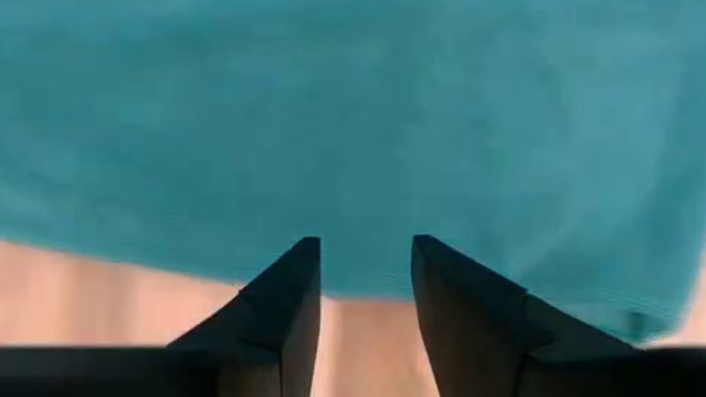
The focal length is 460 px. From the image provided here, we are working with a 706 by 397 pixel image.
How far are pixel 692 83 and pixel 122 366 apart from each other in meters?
0.237

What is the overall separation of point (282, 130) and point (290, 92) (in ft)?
0.045

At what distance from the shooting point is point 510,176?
186 mm

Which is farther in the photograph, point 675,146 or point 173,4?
point 675,146

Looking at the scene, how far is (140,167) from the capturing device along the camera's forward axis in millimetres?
152

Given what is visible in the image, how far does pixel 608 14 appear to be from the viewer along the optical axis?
186 millimetres

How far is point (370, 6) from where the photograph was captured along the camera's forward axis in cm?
16.2

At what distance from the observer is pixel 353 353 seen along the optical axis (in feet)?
0.600

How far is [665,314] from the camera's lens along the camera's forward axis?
0.704 ft

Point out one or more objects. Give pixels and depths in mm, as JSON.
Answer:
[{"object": "towel", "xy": [299, 90], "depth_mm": 160}]

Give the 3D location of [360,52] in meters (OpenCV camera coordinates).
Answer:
(0.003, -0.052, 0.163)

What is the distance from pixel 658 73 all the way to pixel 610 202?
0.185ft

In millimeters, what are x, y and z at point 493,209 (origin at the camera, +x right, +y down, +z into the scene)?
(55, 4, 186)

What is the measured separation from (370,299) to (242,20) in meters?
0.111

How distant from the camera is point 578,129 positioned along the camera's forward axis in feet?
0.624

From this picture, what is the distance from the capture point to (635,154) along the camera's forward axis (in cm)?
19.7
